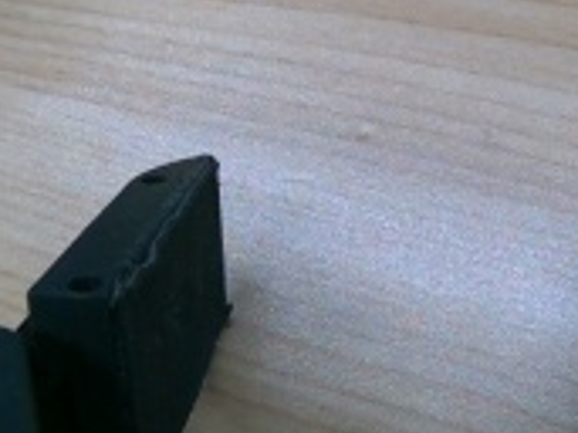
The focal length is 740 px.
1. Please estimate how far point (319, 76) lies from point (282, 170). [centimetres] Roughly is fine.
2 centimetres
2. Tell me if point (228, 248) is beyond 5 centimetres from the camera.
yes
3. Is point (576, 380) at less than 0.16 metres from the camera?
yes
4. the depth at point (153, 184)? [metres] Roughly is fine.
0.09 metres
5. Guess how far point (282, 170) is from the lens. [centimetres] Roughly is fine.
12 centimetres
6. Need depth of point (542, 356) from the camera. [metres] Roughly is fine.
0.10 metres
